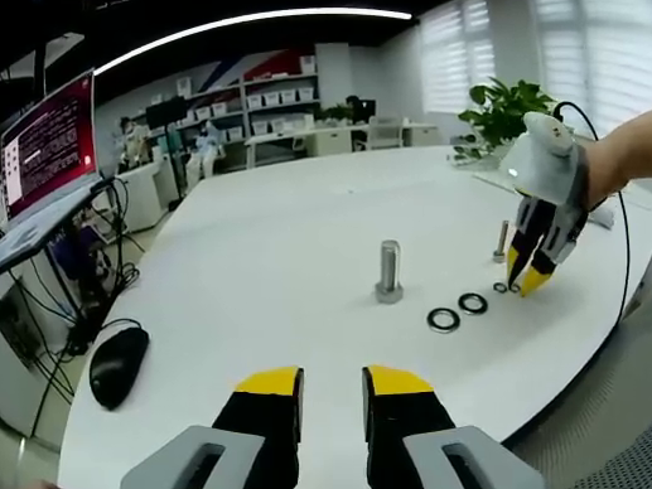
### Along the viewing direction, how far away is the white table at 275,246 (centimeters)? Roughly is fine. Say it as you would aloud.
forty-four centimetres

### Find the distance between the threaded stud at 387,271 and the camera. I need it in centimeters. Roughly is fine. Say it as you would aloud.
twenty-eight centimetres

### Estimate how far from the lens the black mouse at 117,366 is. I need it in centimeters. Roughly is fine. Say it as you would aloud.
twenty centimetres

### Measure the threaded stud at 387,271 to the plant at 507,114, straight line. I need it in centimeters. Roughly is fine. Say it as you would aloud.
eighty-seven centimetres

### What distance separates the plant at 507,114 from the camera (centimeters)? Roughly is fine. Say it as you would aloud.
seventy centimetres

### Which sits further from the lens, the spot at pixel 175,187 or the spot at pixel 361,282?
the spot at pixel 175,187

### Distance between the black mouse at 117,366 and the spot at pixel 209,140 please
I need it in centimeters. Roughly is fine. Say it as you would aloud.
five hundred nineteen centimetres

